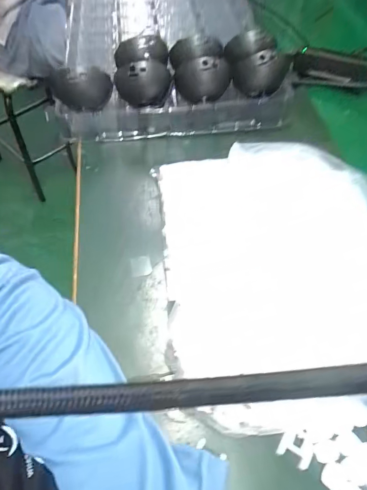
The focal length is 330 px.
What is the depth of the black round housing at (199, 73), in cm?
42.9
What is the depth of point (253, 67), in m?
0.401
